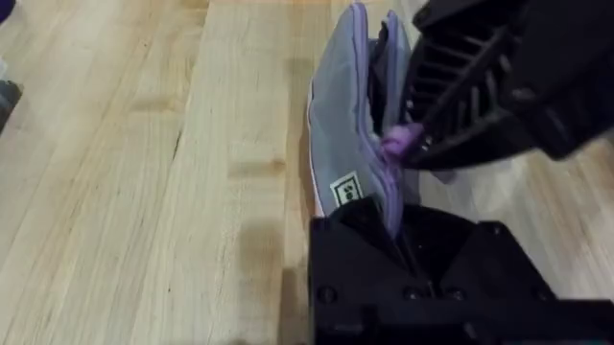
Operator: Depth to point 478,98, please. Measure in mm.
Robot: 136 mm
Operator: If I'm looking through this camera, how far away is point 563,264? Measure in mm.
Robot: 274 mm
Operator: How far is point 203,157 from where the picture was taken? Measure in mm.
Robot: 286 mm
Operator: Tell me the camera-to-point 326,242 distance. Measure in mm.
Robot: 149 mm
